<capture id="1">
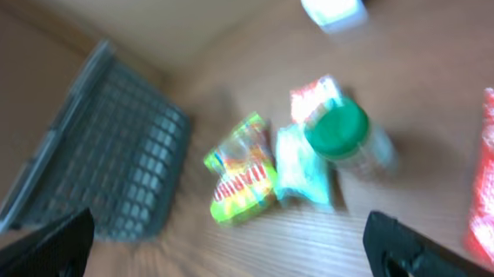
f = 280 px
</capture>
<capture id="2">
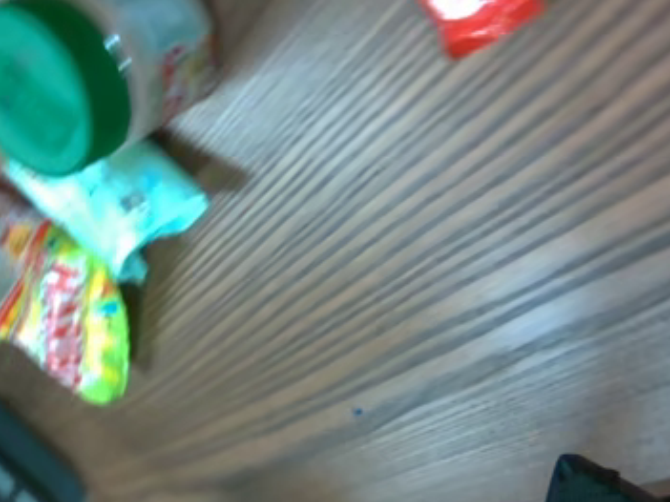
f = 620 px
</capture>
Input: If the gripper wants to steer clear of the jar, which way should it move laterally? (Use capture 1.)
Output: Left
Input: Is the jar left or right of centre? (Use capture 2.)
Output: Left
